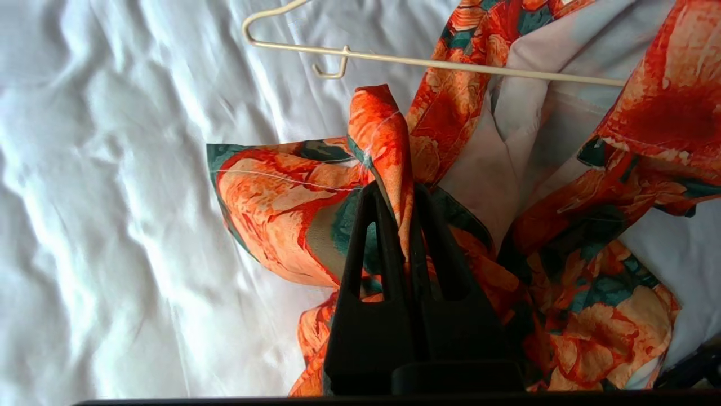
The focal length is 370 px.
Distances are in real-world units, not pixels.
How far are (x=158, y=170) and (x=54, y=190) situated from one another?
73 millimetres

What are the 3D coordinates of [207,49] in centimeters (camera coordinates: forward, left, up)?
(30.3, 12.9, 13.1)

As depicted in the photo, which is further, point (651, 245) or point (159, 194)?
point (651, 245)

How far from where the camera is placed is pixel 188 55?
11.80 inches

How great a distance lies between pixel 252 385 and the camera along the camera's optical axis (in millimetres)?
291

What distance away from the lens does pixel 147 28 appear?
29.3cm

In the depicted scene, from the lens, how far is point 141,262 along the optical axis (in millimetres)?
283

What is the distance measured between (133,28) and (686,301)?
1.993 ft

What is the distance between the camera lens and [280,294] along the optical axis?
301mm

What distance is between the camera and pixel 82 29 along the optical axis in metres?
0.28

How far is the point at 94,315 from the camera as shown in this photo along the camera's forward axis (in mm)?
272

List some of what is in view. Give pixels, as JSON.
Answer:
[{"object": "shirt", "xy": [270, 192]}, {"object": "hanger", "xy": [450, 63]}]

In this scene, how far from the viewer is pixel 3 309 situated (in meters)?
0.26

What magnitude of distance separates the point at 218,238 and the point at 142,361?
0.11 metres

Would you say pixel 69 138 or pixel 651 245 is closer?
pixel 69 138

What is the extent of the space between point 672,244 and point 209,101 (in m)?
0.50

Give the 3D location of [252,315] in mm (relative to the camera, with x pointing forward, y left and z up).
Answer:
(296, 89, -88)

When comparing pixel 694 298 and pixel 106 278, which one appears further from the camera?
pixel 694 298
